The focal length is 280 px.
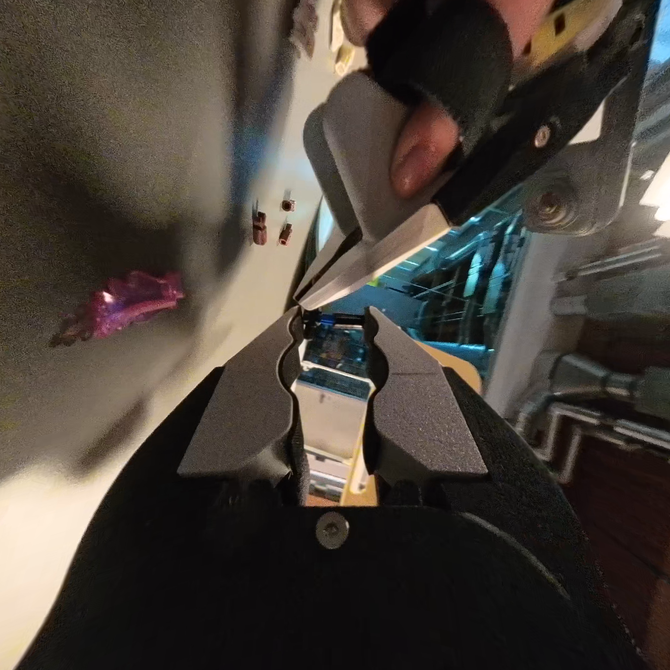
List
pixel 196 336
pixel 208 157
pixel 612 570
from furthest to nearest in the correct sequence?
pixel 612 570 > pixel 196 336 > pixel 208 157

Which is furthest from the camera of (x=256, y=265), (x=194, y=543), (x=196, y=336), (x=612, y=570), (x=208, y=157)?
(x=612, y=570)

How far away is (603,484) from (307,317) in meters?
3.227

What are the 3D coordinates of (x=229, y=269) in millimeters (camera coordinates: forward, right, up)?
(117, -44, 27)

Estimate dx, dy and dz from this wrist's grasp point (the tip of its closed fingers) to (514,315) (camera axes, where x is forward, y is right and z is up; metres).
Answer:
(2.714, 1.832, 0.180)

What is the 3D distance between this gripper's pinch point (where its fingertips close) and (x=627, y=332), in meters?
3.589

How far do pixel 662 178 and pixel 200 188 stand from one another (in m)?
1.228

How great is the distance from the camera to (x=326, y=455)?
4.081 m

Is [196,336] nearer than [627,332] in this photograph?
Yes

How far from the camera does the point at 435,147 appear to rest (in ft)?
0.305

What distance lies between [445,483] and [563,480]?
130.87 inches

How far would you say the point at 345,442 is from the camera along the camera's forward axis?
13.788ft

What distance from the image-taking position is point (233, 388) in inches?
3.39

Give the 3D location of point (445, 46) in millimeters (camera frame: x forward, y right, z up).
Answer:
(79, 31, 81)

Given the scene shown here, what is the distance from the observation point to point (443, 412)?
3.05 inches

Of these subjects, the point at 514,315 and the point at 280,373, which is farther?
the point at 514,315

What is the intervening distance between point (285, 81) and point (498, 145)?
0.286 ft

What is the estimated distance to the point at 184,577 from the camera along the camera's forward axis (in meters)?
0.045

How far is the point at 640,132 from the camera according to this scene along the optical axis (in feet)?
7.608

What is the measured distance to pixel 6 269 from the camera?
1.63 inches

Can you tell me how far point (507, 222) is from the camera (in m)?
4.043

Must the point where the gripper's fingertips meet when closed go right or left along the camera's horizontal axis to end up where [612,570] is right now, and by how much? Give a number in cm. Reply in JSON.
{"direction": "right", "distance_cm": 197.6}

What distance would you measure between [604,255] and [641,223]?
0.359 meters

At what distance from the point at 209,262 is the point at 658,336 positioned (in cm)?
350.7

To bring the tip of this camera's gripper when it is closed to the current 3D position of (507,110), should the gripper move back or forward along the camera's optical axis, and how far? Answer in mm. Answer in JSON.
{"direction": "back", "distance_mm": 56}

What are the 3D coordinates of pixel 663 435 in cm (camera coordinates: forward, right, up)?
(168.9, 197.2, -60.5)
